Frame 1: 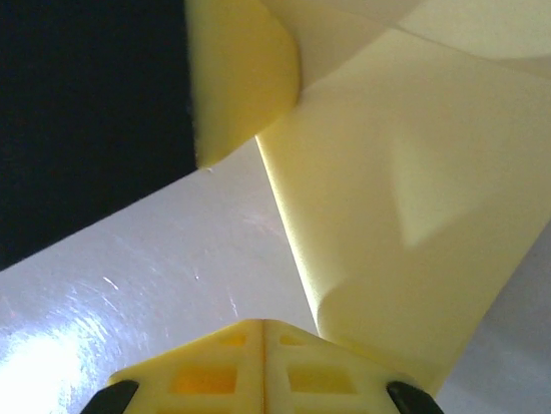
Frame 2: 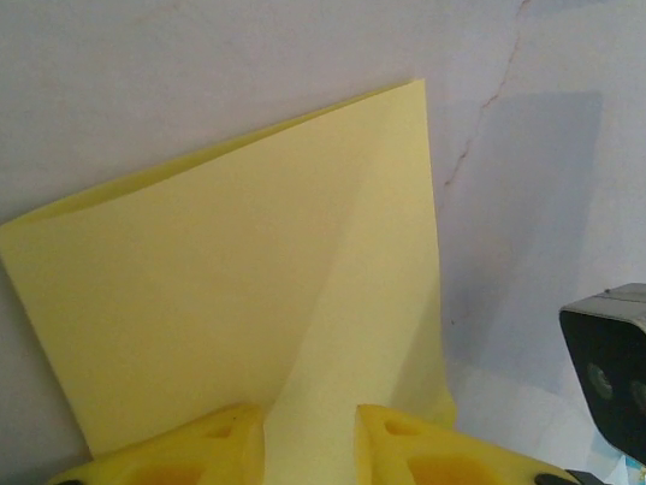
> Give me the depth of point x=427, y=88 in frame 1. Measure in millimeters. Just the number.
80
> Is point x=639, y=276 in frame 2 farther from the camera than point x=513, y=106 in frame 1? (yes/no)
yes
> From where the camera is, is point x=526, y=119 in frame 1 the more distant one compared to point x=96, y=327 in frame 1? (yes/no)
no
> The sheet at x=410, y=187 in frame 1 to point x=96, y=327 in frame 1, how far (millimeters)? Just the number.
143
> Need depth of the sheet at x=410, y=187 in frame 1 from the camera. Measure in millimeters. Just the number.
87
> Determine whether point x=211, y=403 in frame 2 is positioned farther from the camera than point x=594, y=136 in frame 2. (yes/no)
no
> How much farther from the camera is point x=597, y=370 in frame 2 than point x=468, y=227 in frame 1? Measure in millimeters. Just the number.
48
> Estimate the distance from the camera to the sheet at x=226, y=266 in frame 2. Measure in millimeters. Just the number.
83
